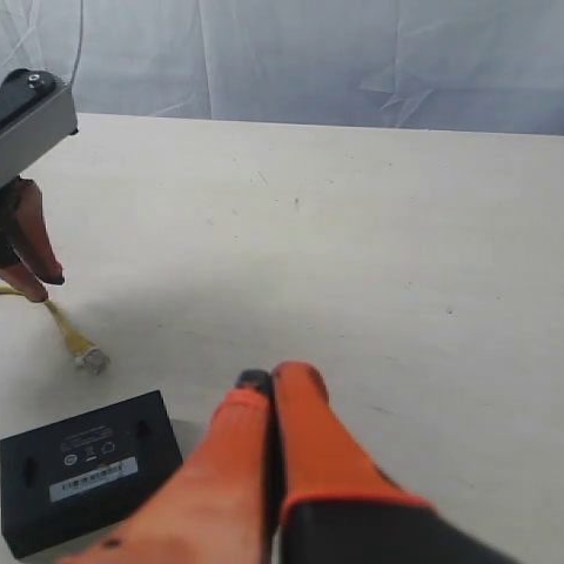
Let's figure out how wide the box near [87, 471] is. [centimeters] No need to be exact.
6 cm wide.
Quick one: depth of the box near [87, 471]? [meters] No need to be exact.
Around 0.28 m.
